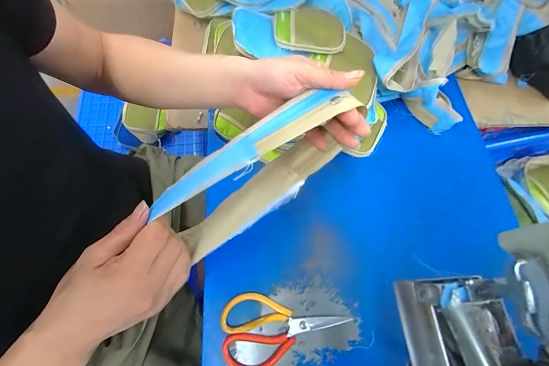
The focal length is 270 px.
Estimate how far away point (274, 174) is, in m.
0.265
